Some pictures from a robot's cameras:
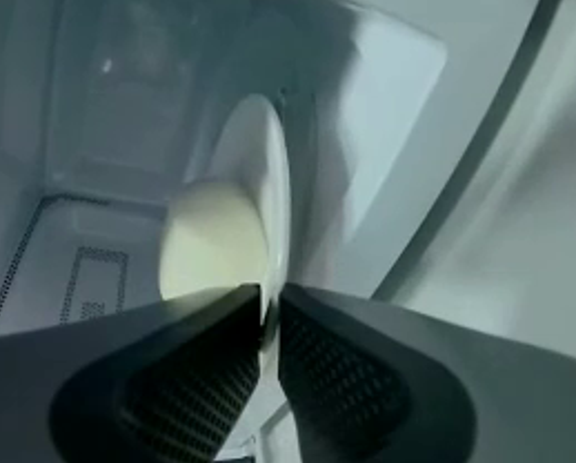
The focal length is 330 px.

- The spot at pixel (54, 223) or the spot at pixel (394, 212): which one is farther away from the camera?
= spot at pixel (54, 223)
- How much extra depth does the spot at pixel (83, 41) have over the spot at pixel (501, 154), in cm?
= 14.4
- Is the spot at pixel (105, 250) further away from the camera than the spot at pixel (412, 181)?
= yes
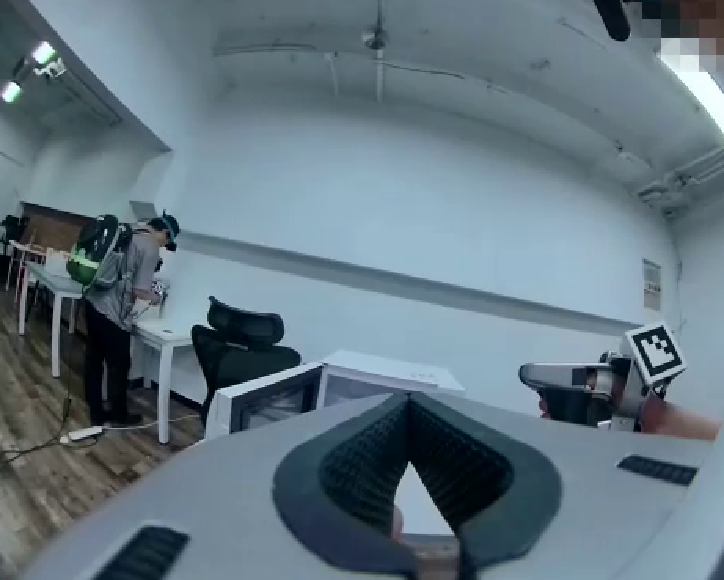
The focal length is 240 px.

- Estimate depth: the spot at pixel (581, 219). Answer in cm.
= 155.6
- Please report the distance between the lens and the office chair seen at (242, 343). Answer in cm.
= 95.0
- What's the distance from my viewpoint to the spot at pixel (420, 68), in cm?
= 134.9
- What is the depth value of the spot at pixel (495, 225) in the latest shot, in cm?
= 162.1
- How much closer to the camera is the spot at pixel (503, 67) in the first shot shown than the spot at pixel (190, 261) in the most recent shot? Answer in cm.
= 182.9
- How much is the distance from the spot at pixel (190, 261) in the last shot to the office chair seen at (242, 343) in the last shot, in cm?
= 147.7
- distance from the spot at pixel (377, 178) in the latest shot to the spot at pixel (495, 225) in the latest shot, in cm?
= 100.5
